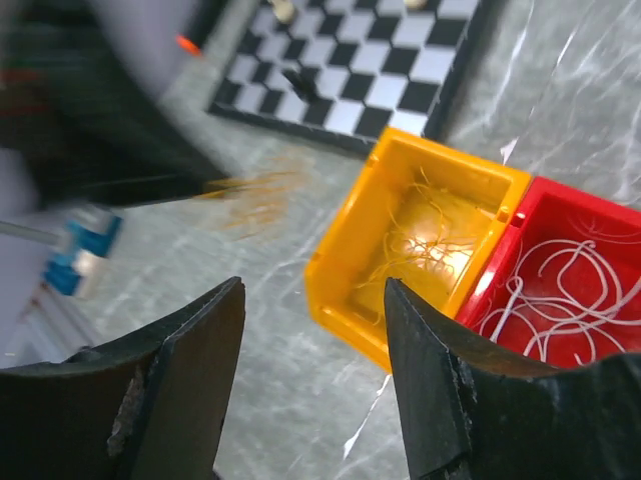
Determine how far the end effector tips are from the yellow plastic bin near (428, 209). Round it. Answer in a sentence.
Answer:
The gap between the jaw tips and the yellow plastic bin near (428, 209) is about 25 cm.
